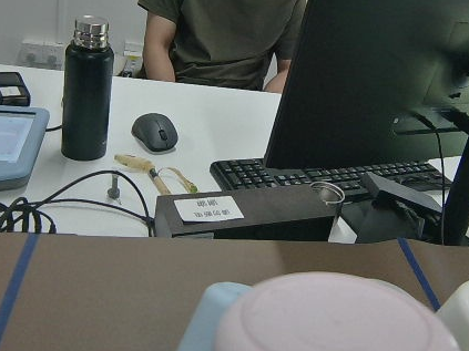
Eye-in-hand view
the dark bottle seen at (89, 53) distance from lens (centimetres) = 76.5
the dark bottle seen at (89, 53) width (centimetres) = 6.6
